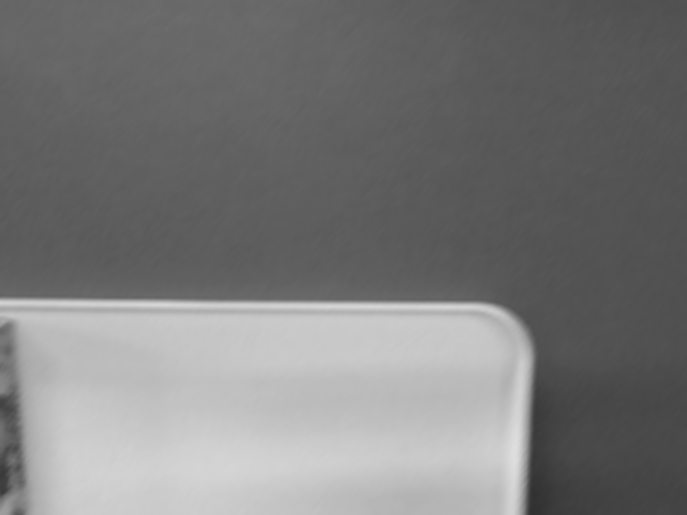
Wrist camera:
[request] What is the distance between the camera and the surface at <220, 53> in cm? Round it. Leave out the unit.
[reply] 47
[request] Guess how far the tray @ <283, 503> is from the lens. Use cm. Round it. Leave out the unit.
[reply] 49
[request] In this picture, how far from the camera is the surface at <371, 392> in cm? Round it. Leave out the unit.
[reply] 49
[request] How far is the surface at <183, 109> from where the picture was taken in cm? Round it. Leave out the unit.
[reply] 47
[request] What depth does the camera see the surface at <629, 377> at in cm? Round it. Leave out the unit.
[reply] 50
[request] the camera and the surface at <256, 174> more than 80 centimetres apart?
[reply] No.
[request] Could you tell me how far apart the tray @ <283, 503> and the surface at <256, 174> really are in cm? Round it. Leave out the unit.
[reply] 20
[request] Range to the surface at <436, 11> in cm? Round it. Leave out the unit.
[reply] 48
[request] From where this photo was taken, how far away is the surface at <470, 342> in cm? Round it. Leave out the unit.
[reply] 49
